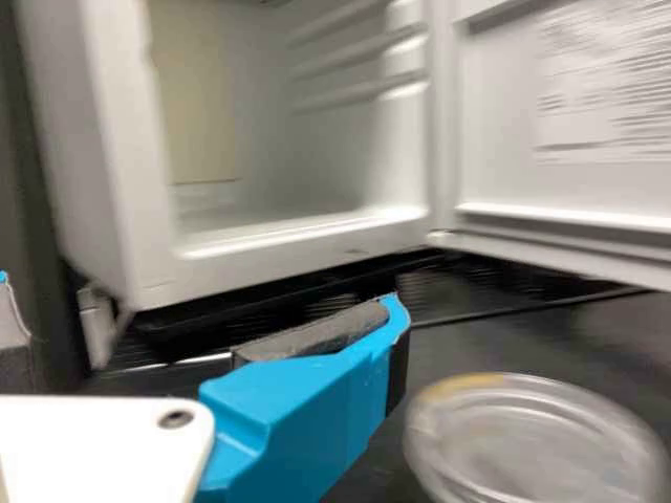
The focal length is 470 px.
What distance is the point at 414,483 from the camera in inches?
8.11

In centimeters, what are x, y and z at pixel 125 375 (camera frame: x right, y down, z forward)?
(-14.4, 8.9, 33.2)

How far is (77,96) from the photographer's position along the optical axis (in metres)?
0.354

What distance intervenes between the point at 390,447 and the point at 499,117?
309 millimetres

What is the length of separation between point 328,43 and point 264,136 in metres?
0.164

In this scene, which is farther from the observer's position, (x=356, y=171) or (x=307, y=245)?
(x=356, y=171)

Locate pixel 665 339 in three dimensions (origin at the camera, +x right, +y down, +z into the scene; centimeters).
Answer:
(23.5, 6.4, 33.4)

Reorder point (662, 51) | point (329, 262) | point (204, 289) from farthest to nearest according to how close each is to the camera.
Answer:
point (329, 262)
point (204, 289)
point (662, 51)

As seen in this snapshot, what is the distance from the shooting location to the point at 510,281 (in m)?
0.514

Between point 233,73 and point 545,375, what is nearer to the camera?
point 545,375

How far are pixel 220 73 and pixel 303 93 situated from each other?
11.6 centimetres

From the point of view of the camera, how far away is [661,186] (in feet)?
1.004

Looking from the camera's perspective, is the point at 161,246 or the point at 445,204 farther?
the point at 445,204

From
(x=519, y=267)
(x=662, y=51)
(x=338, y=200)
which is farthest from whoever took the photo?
(x=338, y=200)

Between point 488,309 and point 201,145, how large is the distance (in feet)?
1.432

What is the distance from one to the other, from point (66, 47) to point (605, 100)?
15.33 inches

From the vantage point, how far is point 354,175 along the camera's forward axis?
0.606 m

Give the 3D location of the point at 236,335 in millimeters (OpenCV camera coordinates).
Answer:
(-77, 71, 382)

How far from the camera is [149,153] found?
0.326m

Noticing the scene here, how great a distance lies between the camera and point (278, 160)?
71.2 centimetres

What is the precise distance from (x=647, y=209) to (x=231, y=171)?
1.684 ft

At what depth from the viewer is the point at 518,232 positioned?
1.380 feet

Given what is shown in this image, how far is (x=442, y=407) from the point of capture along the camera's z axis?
240mm
